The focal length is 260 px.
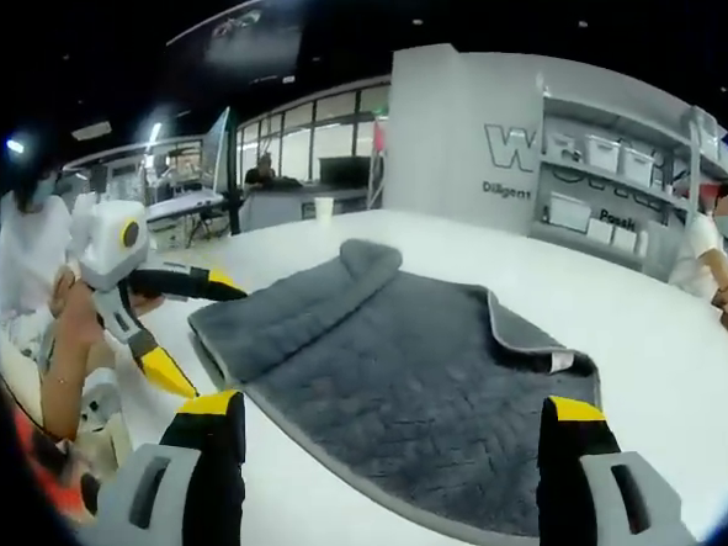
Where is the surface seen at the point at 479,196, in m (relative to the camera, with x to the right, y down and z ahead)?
(1.195, -0.810, 2.452)

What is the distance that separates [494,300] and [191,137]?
615.3cm

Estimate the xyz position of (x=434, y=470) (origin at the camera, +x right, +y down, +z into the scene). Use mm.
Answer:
(44, 131, 132)

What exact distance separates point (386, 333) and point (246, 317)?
165 mm

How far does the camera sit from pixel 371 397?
0.199m

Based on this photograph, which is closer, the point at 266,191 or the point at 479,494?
the point at 479,494

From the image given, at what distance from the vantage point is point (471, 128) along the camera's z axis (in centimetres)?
226.3

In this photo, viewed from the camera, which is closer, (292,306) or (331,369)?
(331,369)

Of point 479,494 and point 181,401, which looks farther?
point 181,401

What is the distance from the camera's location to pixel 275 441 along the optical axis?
0.516ft

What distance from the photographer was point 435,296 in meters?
0.376

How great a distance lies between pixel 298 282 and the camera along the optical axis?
0.376m

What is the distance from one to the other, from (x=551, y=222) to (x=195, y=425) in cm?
241.5

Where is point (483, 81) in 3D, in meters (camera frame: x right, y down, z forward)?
(1.202, -2.045, 1.990)

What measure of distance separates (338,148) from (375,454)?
14.521 feet

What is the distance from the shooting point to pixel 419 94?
2.384m

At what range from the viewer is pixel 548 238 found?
1.894m

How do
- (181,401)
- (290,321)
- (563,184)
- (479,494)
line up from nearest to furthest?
1. (479,494)
2. (181,401)
3. (290,321)
4. (563,184)

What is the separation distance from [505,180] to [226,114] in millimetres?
2536

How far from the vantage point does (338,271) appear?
0.418 m

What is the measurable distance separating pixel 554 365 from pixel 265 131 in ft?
20.649

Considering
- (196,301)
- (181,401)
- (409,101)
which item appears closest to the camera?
(181,401)

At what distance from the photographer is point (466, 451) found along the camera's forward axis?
142mm
